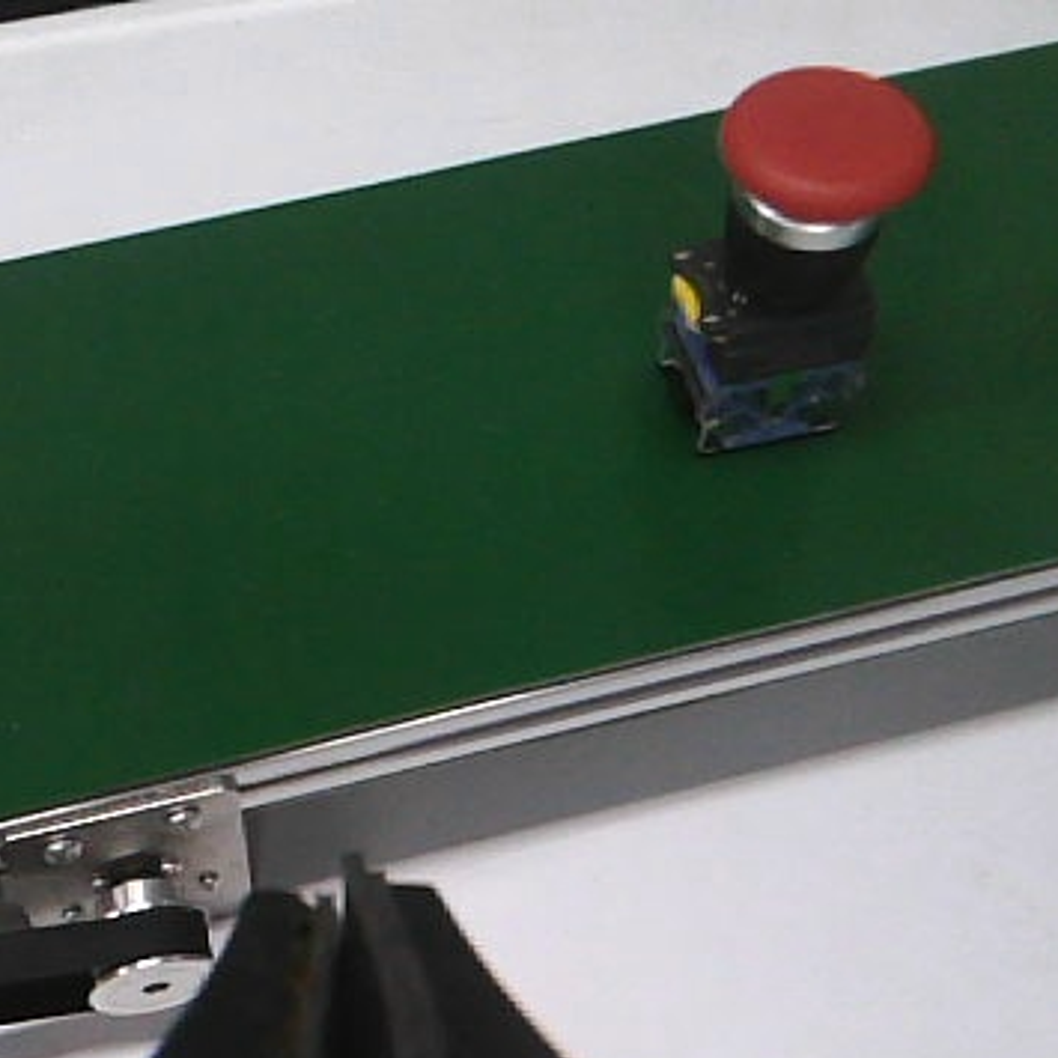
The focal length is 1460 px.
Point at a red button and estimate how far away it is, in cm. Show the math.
Pixel: (830, 147)
Edges: (722, 144), (934, 144)
Size in the image = 934 - 722 = 212 px
Actual size: about 3.8 cm
Depth = focal length * actual size / size in the image = 1460 * 3.8 / 212 = 26.2 cm
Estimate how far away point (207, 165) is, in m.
0.481
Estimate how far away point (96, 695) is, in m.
0.299
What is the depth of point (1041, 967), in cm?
33.8
